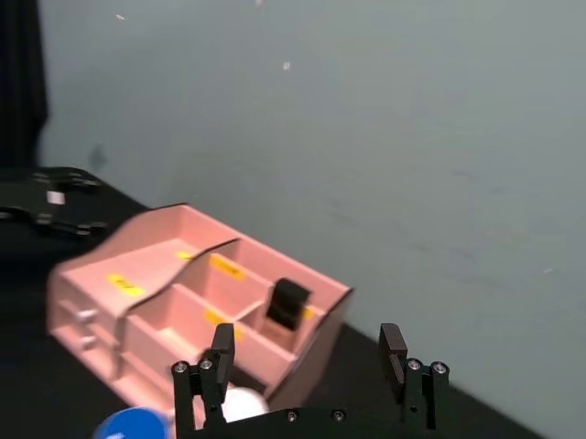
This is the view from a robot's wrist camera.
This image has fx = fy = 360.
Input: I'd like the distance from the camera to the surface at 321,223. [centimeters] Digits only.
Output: 60.0
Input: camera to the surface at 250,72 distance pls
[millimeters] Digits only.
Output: 617
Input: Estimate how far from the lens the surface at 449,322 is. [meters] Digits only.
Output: 0.519
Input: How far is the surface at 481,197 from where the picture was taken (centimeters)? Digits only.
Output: 46.8
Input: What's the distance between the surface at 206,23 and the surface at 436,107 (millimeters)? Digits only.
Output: 437
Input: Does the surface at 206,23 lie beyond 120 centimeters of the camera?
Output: no
